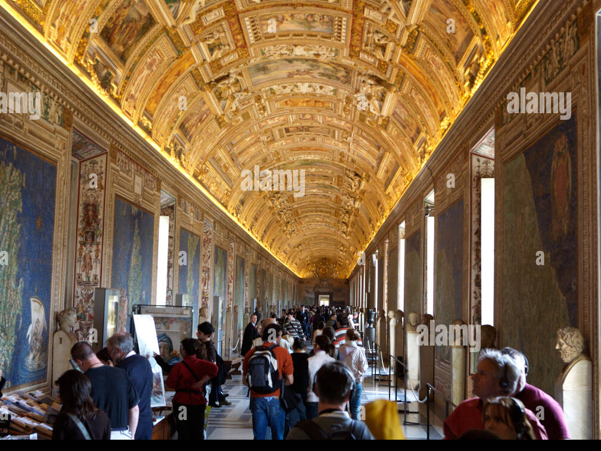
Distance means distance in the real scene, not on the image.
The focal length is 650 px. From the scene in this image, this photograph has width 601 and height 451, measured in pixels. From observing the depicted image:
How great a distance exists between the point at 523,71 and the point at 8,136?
8383 millimetres

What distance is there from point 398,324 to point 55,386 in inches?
512

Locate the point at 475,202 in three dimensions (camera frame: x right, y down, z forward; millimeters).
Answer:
(3774, -494, 14260)

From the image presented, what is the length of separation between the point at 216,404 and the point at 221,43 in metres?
9.75

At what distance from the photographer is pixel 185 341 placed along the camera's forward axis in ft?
27.9

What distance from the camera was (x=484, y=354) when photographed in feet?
17.6

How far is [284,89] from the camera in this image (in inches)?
933

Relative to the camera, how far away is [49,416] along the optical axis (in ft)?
26.0

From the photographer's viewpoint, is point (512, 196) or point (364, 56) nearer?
point (512, 196)

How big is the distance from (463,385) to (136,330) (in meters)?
7.00

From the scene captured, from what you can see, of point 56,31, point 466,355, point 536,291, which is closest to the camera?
point 536,291

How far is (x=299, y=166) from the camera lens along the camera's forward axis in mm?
34992

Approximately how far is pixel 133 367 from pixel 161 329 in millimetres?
7504

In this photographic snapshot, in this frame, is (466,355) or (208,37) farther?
(208,37)

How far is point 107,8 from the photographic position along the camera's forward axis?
43.2 feet

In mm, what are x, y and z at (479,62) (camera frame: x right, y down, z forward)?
(3739, -3398, 13677)

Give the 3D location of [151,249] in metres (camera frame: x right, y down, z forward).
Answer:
(-4.22, 0.69, 18.28)

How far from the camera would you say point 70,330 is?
1232 centimetres

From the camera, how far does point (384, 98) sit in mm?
21789

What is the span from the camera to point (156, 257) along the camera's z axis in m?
18.8

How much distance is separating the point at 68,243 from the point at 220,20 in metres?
7.20

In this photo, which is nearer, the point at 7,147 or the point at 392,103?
the point at 7,147

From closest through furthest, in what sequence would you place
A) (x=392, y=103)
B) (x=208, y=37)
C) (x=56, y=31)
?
(x=56, y=31) → (x=208, y=37) → (x=392, y=103)
